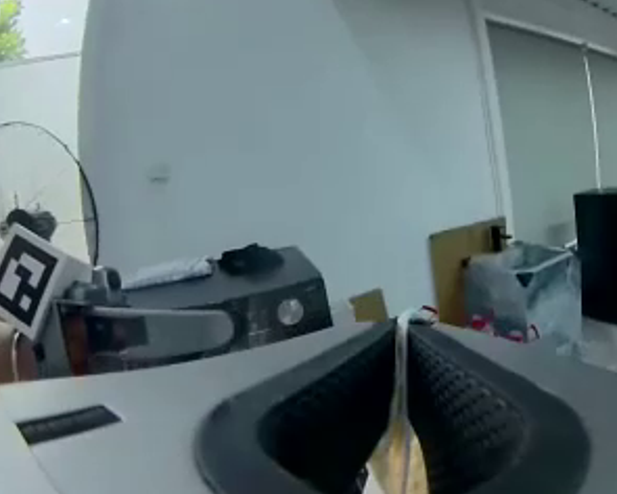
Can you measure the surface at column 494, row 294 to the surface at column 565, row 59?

258.1 cm.

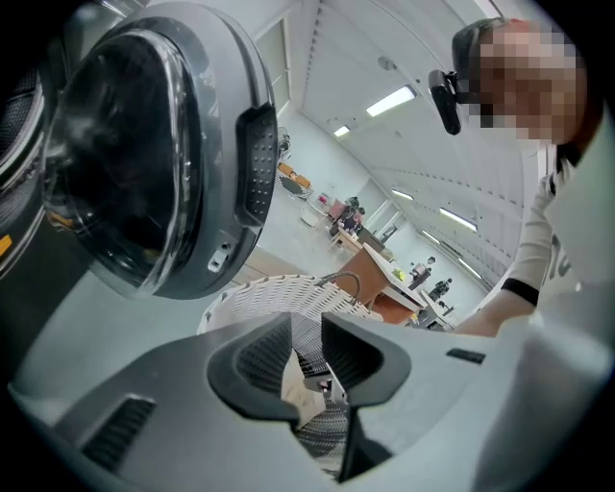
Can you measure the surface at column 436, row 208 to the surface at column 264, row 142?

584.5 cm.

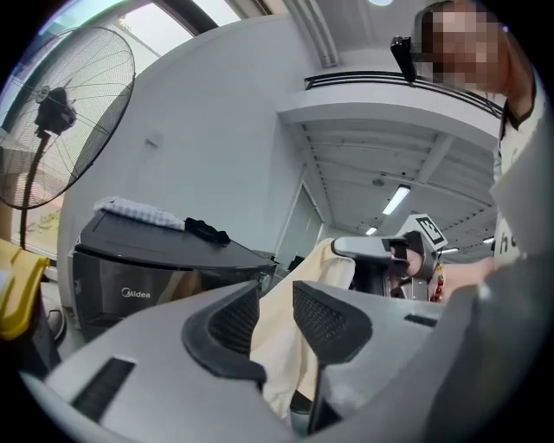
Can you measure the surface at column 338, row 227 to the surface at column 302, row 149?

429.3 cm.

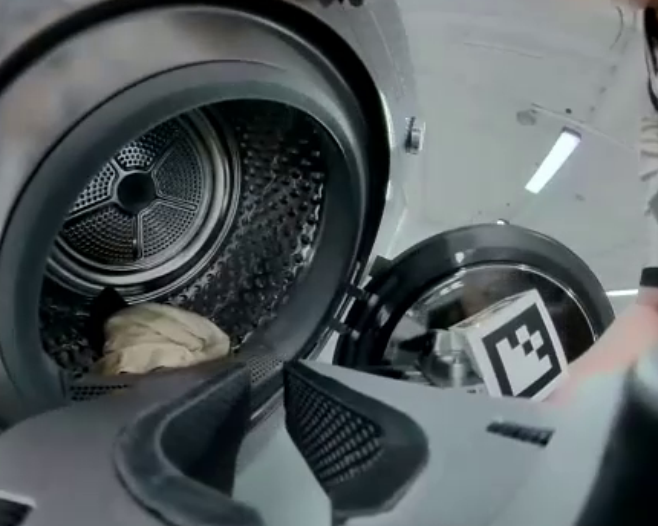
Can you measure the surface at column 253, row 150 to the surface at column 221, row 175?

12.2 cm.

